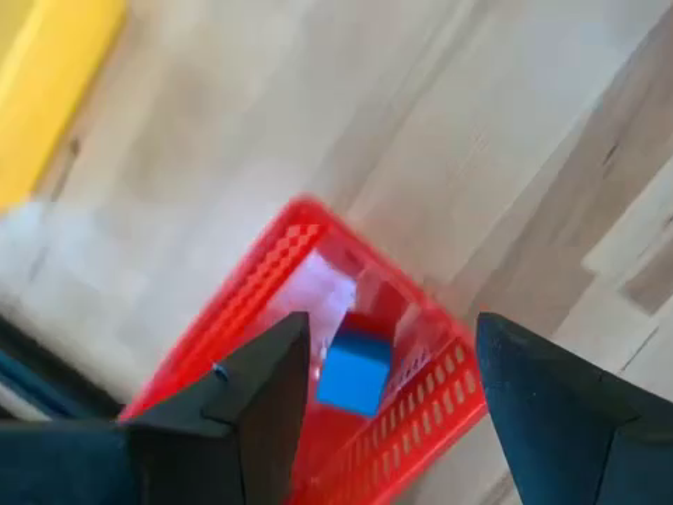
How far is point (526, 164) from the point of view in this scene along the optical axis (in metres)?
0.217

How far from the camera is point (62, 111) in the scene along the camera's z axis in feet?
0.781

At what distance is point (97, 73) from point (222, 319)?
149mm

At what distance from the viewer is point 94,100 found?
24.9 cm

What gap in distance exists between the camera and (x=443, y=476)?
0.842ft

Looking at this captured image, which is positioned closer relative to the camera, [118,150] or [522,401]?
[522,401]

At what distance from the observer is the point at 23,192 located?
0.255 m

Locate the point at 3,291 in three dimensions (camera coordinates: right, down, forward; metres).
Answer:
(-0.200, 0.023, 0.281)

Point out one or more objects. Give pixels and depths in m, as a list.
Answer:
- blue block (356, 372): 0.214 m

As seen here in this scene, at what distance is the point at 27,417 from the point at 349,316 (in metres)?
0.217

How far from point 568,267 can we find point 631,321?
43mm

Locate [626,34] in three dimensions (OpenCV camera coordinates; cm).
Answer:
(13.1, -9.9, 19.8)

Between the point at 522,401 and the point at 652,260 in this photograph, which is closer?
the point at 522,401

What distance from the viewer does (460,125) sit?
8.62 inches

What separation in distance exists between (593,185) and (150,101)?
0.229m

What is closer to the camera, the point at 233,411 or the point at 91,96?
the point at 233,411

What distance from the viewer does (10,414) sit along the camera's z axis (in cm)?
29.3

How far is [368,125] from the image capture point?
0.227 m
